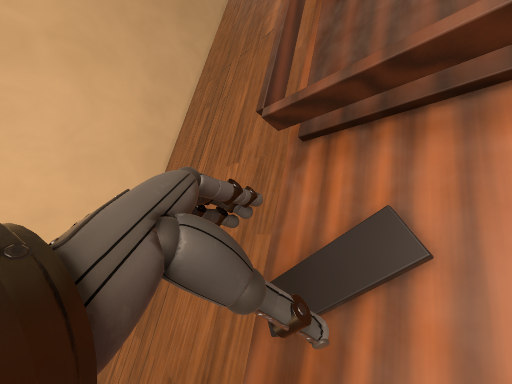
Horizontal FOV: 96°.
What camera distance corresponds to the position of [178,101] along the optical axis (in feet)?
7.951

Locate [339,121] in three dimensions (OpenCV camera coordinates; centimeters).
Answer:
(10.8, -9.1, 29.7)

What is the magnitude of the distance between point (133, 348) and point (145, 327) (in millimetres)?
155

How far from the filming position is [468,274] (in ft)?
0.565

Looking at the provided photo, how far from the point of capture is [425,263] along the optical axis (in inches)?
7.59

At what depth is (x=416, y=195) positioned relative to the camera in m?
0.216

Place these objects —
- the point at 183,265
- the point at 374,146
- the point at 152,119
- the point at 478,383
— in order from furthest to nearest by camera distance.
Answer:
the point at 152,119 > the point at 374,146 > the point at 478,383 > the point at 183,265

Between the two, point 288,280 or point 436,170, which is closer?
point 436,170

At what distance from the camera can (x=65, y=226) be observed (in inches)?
67.39

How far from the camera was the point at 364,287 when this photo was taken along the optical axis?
0.206m

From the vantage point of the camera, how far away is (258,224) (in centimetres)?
102.5

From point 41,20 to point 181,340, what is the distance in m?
2.432

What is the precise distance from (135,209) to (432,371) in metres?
0.228

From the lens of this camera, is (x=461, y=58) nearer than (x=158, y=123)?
Yes

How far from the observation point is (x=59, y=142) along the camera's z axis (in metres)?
1.731

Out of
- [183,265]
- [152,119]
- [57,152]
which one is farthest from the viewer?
[152,119]

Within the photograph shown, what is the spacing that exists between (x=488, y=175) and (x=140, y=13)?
9.757 ft

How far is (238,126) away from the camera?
1.509m

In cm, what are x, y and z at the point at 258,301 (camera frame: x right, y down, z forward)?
(0.1, 4.3, 9.0)

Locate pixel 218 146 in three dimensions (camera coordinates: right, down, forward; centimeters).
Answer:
(-26.2, -31.8, 161.2)

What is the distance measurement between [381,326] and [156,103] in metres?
2.530

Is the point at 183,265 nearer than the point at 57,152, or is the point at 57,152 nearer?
the point at 183,265

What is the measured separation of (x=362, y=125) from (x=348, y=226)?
0.426ft
